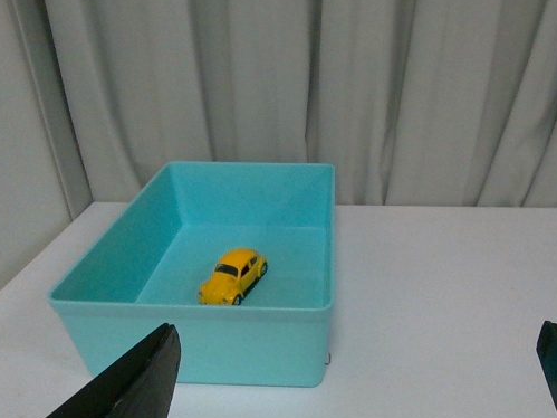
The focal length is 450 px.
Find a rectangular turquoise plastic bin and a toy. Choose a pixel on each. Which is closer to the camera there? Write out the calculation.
Rectangular turquoise plastic bin: pixel (199, 210), depth ≈ 64.1 cm
Toy: pixel (241, 266), depth ≈ 48.5 cm
Compare the depths: 48.5 < 64.1
Answer: toy
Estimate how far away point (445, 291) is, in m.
0.539
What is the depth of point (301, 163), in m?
0.594
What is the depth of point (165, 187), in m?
0.600
